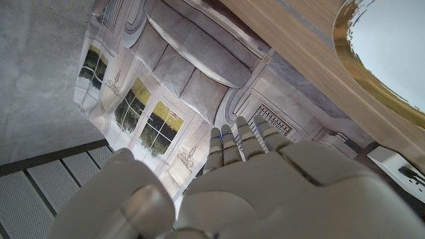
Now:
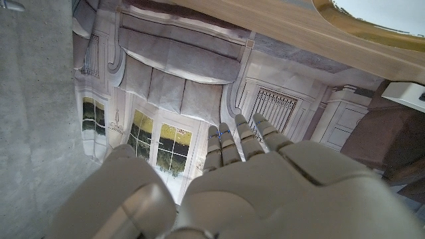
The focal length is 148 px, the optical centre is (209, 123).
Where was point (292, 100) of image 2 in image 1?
[287, 127]
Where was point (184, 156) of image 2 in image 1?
[169, 140]
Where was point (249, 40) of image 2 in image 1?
[266, 55]
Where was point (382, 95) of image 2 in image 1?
[368, 154]
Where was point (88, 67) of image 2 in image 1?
[106, 18]
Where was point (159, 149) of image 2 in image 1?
[147, 123]
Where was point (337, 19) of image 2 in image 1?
[350, 63]
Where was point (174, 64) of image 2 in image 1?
[189, 48]
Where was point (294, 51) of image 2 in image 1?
[304, 82]
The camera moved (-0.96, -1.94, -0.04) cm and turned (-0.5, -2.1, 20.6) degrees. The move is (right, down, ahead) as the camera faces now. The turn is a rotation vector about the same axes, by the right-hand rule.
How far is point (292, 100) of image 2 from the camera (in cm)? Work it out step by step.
Match in image 1: (287, 127)
Lens distortion: small
With the camera's turn undone = (287, 127) rotated by (0.5, 2.1, -20.6) degrees = (290, 97)
Shift in y = 97 - 100 = -3 px, too small to triangulate
Estimated depth ≈ 55.3 cm
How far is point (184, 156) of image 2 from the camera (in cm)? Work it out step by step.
Match in image 1: (169, 140)
Lens distortion: small
With the camera's turn undone = (169, 140) rotated by (0.5, 2.1, -20.6) degrees = (183, 150)
Shift in y = 150 - 156 = -6 px, too small to triangulate
Estimated depth ≈ 72.6 cm
